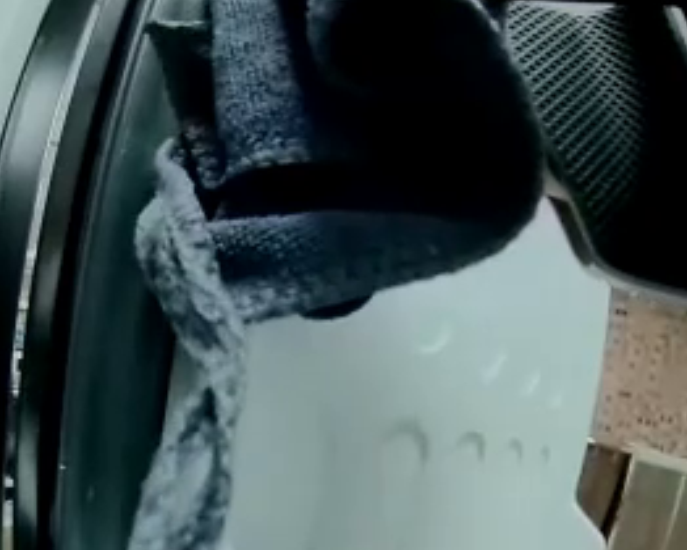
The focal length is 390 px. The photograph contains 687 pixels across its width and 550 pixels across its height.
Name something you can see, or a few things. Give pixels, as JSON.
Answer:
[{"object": "cloth", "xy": [352, 106]}]

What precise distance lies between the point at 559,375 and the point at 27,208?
1.090 ft

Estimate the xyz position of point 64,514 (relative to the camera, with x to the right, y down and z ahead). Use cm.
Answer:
(-6.1, 5.0, 6.2)

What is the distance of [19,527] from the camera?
6.1 cm

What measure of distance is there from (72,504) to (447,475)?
0.177 meters

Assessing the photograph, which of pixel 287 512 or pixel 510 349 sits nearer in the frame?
pixel 287 512

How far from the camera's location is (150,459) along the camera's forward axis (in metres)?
0.088

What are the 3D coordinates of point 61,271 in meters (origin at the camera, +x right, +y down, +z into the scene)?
(-0.059, -0.005, 0.075)

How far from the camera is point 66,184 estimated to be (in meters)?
0.081

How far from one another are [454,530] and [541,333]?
0.144 m

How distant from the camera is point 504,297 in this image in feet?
0.774

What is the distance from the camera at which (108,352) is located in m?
0.074

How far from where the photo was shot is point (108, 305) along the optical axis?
0.076 metres

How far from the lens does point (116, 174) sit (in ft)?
0.274

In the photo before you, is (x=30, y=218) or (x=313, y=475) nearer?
(x=30, y=218)

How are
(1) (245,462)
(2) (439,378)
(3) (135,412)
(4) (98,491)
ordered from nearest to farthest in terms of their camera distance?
(4) (98,491) < (3) (135,412) < (1) (245,462) < (2) (439,378)

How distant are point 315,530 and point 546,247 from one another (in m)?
0.247

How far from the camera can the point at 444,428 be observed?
18.6cm
